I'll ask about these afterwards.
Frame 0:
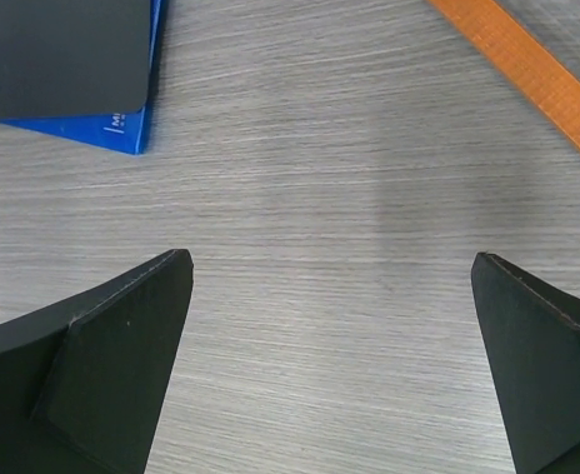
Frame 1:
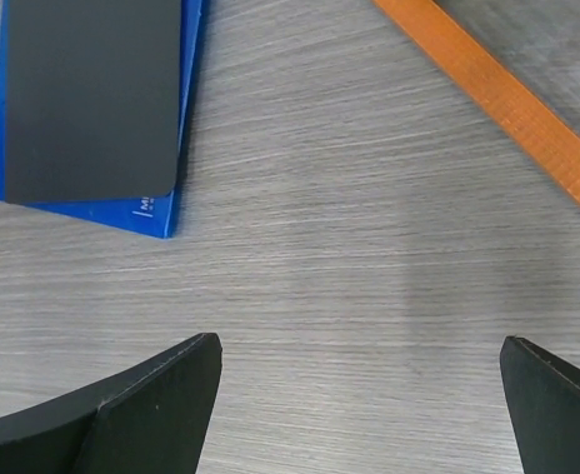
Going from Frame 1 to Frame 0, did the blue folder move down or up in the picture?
up
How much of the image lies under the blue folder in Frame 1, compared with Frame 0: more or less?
less
